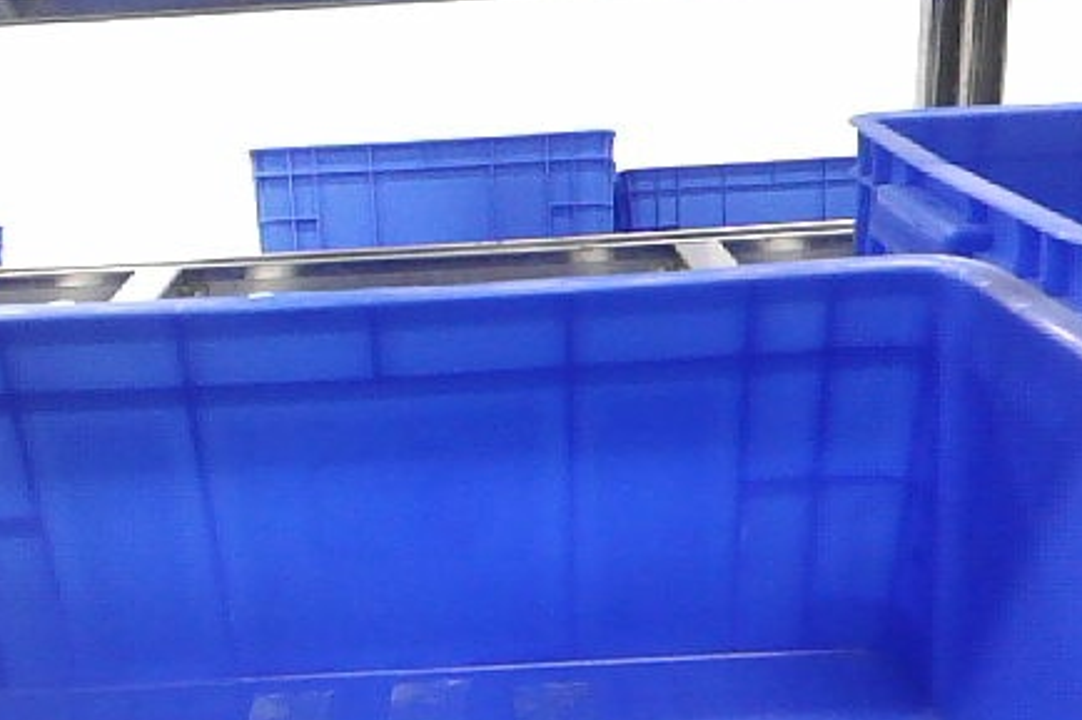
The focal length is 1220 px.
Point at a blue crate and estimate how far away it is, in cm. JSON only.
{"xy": [479, 188], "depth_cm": 148.9}
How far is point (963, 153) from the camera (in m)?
0.752
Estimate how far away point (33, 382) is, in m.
0.448
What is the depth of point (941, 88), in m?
1.812
